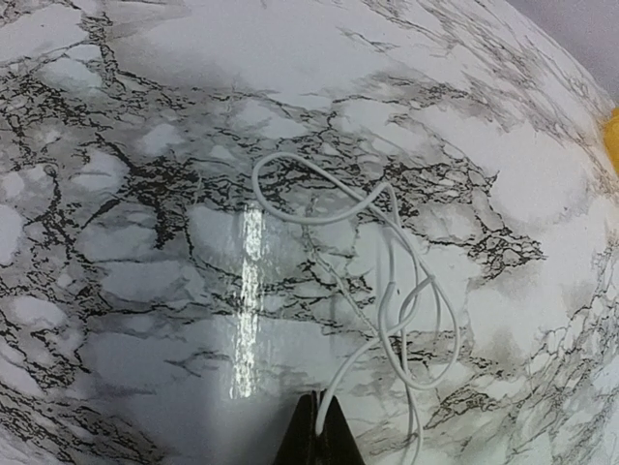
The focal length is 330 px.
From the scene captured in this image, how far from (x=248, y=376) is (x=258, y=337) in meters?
0.013

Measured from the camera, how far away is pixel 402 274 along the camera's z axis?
12.1 centimetres

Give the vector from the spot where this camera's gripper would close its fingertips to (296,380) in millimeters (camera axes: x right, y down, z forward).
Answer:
(-7, -8, 5)

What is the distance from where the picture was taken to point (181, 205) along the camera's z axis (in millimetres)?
100

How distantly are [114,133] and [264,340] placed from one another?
0.291 ft

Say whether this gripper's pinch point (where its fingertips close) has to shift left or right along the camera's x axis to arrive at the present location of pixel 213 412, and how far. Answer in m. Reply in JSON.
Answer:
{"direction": "left", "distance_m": 0.032}

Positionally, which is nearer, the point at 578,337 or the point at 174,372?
the point at 174,372

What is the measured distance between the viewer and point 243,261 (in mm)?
102

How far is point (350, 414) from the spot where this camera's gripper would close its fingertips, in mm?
15

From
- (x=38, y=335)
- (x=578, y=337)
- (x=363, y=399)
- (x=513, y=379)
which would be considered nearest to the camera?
(x=38, y=335)

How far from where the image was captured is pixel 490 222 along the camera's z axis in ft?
0.480

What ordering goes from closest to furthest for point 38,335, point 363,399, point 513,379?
point 38,335 < point 363,399 < point 513,379

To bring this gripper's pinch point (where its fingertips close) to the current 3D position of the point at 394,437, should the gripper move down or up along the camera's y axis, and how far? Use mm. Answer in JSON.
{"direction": "down", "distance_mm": 20}

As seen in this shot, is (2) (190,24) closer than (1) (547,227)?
Yes

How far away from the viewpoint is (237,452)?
8.5 cm

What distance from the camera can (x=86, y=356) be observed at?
78 mm

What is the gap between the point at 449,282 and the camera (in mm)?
128

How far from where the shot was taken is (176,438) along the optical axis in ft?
0.265

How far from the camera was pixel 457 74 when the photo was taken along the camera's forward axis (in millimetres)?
173

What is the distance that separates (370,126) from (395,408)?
11.4 centimetres

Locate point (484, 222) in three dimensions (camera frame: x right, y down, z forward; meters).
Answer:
(0.082, -0.008, 0.145)

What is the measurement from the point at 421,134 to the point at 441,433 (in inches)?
5.22

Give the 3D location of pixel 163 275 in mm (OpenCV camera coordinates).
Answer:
(-47, 11, 93)

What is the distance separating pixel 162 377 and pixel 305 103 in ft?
0.372

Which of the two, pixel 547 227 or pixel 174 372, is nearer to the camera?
pixel 174 372

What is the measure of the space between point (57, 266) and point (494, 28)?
0.347m

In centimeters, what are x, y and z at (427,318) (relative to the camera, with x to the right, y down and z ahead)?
(4.3, 3.1, 12.0)
